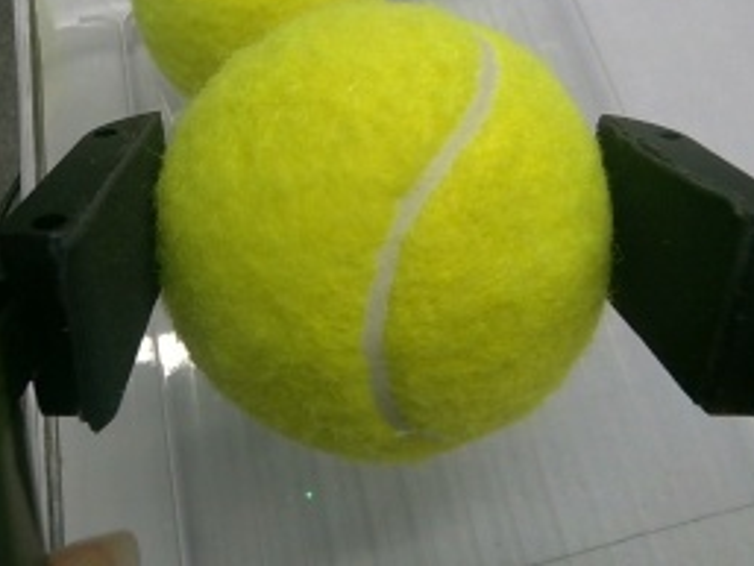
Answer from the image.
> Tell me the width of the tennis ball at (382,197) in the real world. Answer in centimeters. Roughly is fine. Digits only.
7
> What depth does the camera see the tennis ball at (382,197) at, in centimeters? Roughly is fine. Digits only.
8
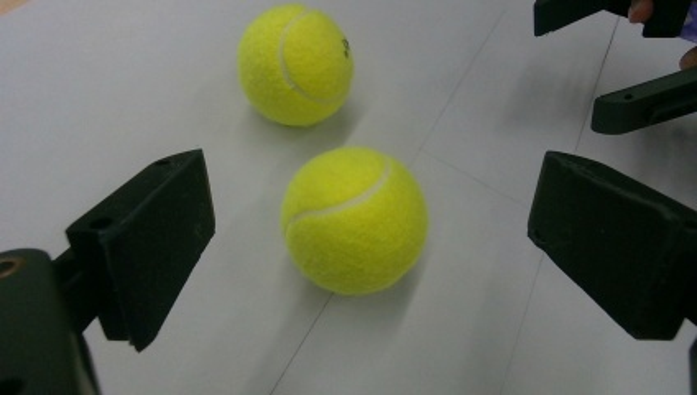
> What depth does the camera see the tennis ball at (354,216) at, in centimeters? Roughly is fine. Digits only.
14
